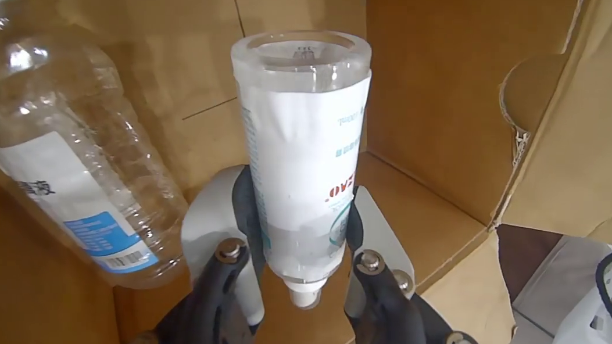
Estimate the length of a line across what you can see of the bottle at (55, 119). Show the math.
Real size ≈ 7.1 cm
Edge pixels: (3, 171), (113, 64)
Size in pixels = √((113 − 3)² + (171 − 64)²) = 153 px
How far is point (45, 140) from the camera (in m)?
0.11
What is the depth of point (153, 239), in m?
0.17
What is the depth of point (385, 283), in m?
0.08
